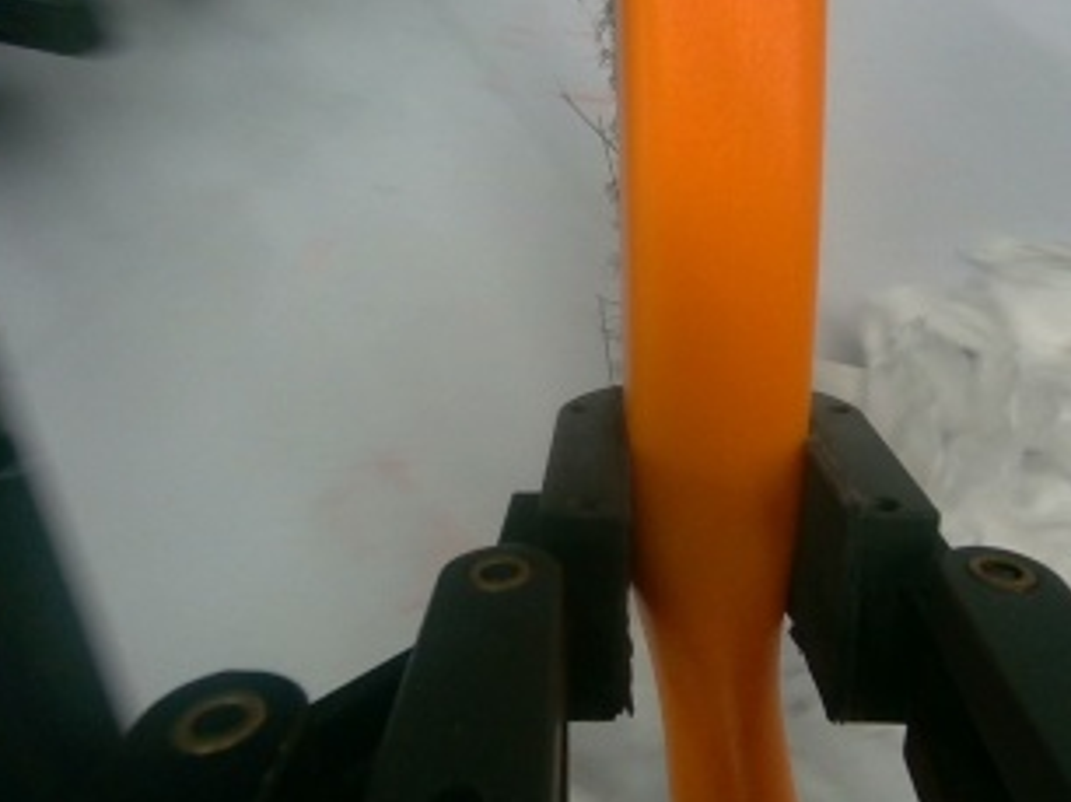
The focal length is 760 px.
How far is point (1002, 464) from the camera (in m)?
0.182
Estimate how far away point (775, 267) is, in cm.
8.3
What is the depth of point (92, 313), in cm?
26.0
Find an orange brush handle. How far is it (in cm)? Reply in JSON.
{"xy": [722, 47], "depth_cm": 7.7}
